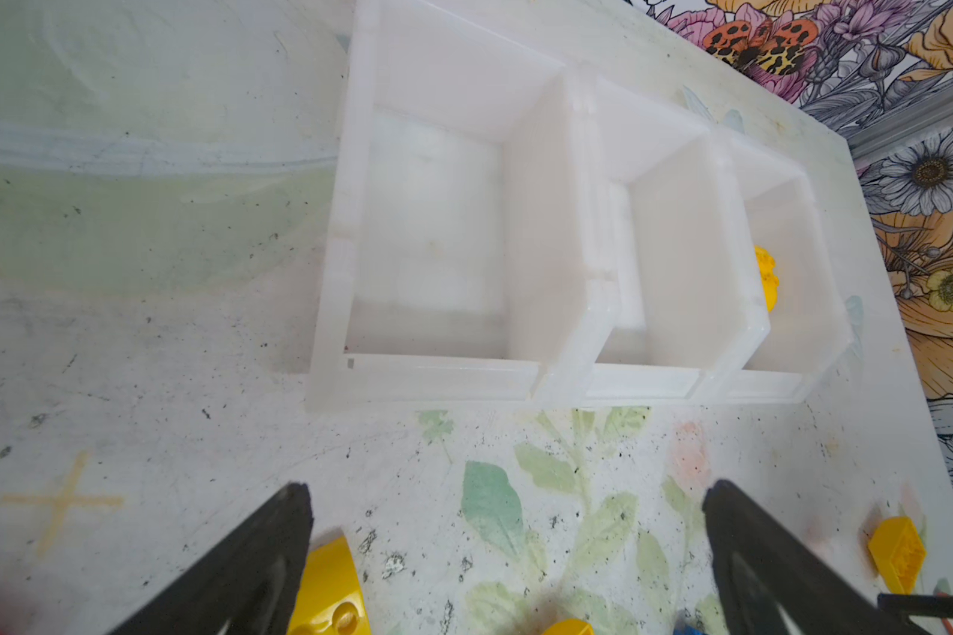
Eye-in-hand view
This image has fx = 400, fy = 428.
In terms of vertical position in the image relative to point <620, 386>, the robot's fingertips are further down.
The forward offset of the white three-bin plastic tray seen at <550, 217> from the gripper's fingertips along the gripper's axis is 15 centimeters.
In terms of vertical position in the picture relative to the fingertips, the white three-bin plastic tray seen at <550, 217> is further up.
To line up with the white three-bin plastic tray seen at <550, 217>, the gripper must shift right.
